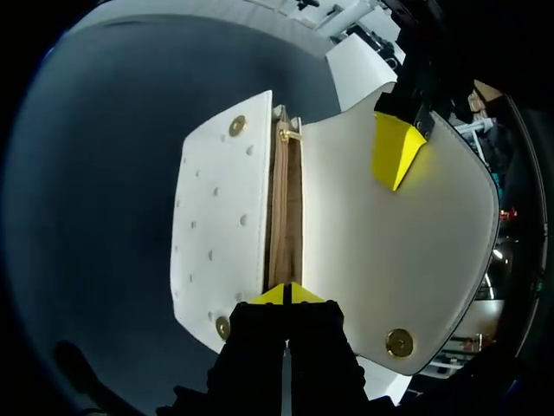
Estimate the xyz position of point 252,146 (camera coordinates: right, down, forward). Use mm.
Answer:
(-23, -46, 114)

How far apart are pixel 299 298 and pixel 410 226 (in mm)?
73

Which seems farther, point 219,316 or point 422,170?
point 219,316

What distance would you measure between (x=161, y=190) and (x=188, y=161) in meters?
0.060

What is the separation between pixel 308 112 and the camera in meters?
0.338

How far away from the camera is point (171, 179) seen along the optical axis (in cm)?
19.3

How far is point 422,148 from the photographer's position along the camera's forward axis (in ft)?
0.256

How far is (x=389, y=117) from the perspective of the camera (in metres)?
0.074

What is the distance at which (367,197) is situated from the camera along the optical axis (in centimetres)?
11.3

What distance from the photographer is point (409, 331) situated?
7.2cm

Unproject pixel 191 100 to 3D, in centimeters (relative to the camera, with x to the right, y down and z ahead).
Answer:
(-14.2, -17.3, 20.9)

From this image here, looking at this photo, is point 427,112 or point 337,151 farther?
point 337,151

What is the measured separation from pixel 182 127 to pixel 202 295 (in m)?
0.213

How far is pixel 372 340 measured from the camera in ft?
0.302

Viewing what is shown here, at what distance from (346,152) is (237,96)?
0.232 metres

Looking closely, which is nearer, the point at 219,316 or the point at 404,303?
the point at 404,303

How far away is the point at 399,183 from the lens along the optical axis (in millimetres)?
92

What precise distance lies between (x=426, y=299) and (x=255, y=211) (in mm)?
110

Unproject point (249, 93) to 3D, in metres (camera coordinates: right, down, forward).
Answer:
(-0.064, -0.213, 0.266)

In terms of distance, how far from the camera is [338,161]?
0.134 meters

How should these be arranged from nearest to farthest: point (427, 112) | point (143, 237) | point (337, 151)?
point (427, 112), point (337, 151), point (143, 237)

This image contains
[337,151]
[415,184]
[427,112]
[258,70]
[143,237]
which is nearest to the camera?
[427,112]

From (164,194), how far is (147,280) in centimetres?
10.7
